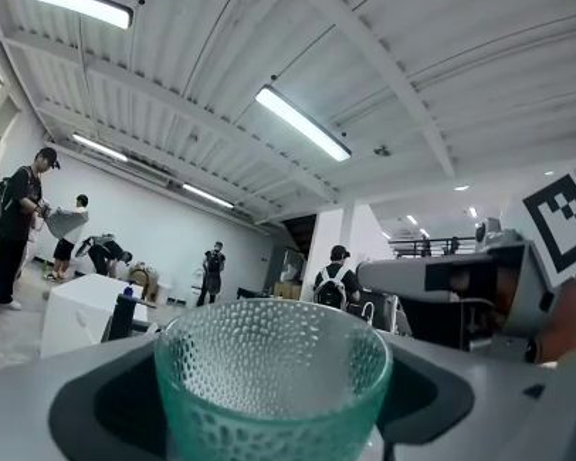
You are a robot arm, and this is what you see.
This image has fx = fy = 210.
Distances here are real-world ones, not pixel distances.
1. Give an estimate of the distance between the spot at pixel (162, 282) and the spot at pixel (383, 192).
4.47 metres
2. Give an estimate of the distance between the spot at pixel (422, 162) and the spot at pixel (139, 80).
3.58 metres
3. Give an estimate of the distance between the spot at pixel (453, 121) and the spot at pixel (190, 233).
4.80 metres
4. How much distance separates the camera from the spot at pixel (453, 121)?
About 1.76 metres.
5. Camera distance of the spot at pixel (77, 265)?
The camera is 3.13 metres from the spot at pixel (77, 265).
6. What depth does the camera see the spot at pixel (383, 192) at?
I'd estimate 2.95 metres.
